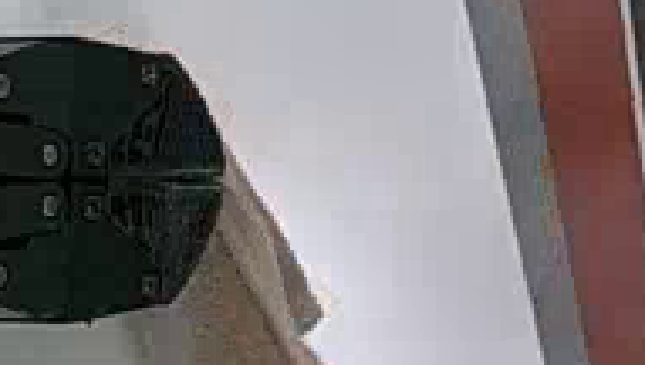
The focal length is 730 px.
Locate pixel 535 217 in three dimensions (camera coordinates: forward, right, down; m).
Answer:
(2.340, 0.703, 0.118)

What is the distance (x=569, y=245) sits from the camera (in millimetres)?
2540

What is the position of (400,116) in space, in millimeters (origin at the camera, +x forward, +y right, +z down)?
(534, 58, -48)

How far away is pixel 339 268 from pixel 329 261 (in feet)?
0.035

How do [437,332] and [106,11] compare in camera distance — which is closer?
[106,11]

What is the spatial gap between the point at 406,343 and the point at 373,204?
11.3 centimetres

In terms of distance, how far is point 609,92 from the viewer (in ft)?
9.114

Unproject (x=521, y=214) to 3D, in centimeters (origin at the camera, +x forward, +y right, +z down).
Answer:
(227.5, 63.8, 10.4)

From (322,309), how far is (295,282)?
0.111ft

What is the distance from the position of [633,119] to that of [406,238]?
276.8 cm

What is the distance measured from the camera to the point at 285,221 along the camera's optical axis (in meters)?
0.468

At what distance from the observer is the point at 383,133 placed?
20.59 inches

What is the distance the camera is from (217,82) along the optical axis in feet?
1.421

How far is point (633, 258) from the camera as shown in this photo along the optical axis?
304.0 cm

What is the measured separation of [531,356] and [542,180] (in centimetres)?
178.9

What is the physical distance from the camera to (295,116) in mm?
471

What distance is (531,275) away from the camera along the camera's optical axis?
7.688ft

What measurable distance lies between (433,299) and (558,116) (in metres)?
2.033

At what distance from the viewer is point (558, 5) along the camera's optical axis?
2.411 meters
